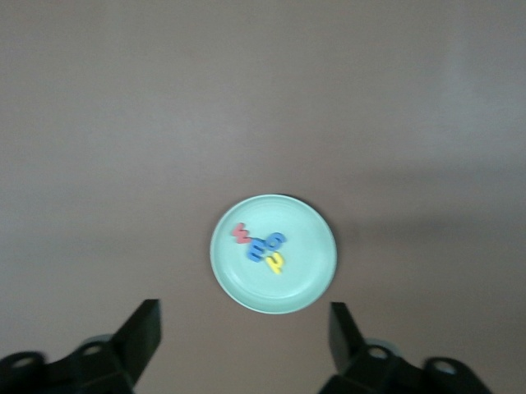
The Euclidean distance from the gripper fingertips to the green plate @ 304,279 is 0.381 m.
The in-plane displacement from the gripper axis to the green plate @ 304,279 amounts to 0.075 m to the right and 0.102 m down.
